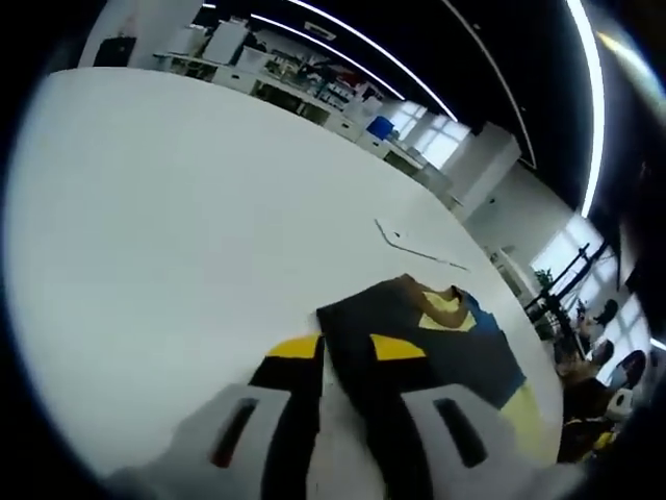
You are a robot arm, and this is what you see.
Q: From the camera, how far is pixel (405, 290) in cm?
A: 21.8cm
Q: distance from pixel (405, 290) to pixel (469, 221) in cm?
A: 550.6cm
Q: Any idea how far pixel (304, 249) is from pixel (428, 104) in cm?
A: 744.5cm
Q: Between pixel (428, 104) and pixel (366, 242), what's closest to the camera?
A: Pixel (366, 242)
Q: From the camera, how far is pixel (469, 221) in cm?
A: 474.6cm
